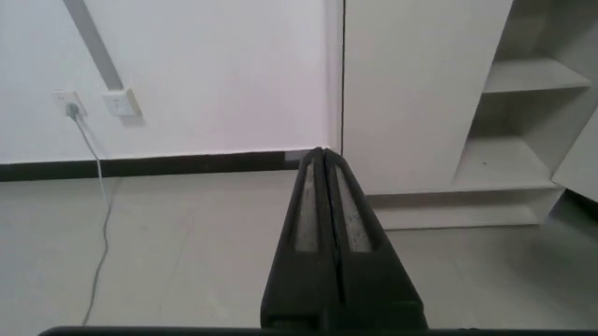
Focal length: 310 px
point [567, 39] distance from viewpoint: 58.1 cm
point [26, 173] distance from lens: 93.6 cm
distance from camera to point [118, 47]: 70.2 cm
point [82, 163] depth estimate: 90.7 cm
